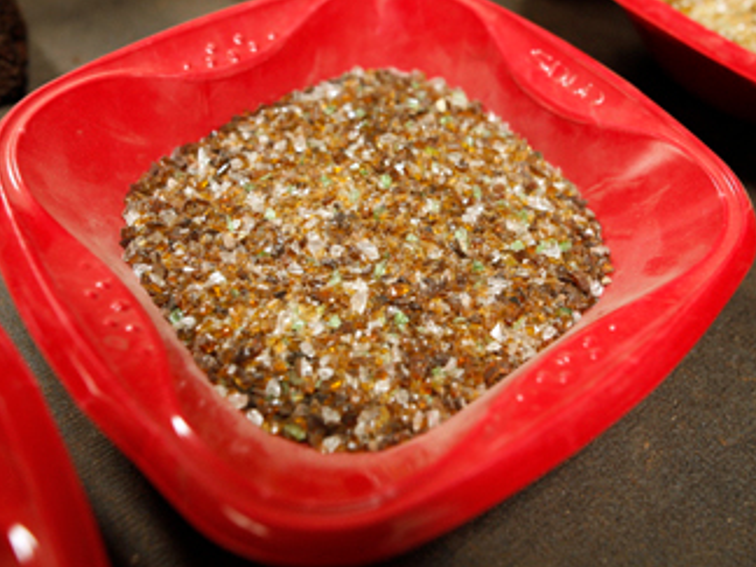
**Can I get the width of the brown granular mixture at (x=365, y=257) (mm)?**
133 mm or so.

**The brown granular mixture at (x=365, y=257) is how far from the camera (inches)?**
Depth: 8.4 in.

